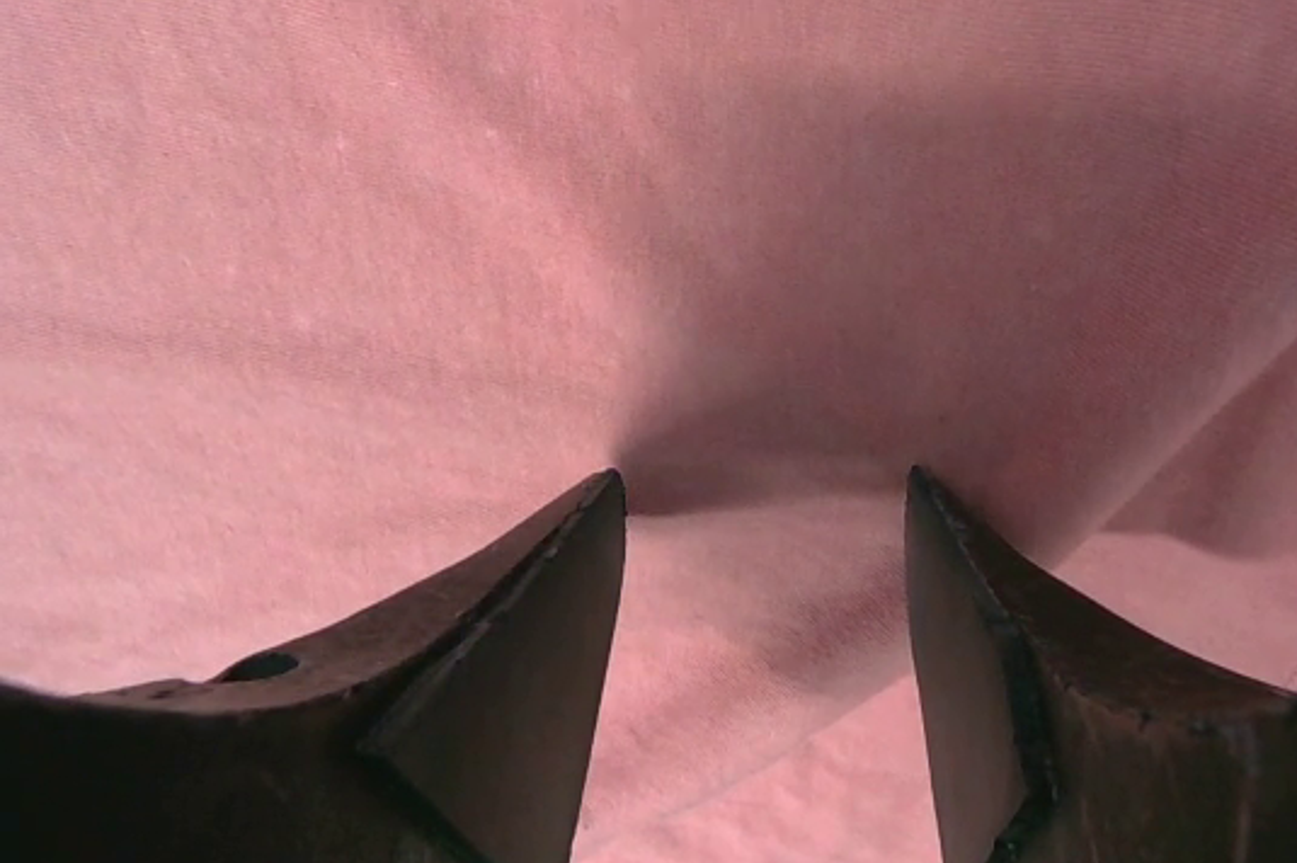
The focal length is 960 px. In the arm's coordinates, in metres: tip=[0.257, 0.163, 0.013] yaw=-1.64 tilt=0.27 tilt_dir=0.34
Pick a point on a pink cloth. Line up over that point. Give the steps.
Pink cloth: pixel (1080, 156)
Where the gripper would land: (765, 478)
Gap right in the image ≈ 0.040 m
Gap up in the image ≈ 0.056 m
Image right, in the arm's axes = (cos(yaw), sin(yaw)) = (cos(-1.64), sin(-1.64)) = (-0.069, -0.998)
Image up, in the arm's axes = (-sin(yaw), cos(yaw)) = (0.998, -0.069)
Move = gap right × image right + gap up × image up = 0.040 × (-0.069, -0.998) + 0.056 × (0.998, -0.069) = (0.053, -0.044) m
Target = tip + move = (0.257, 0.163) + (0.053, -0.044) = (0.310, 0.119) m
Distance to move = √(0.053² + (-0.044)²) = 0.069 m
Already lined up (within 0.02 m)? 0.069 ≥ 0.02, so no
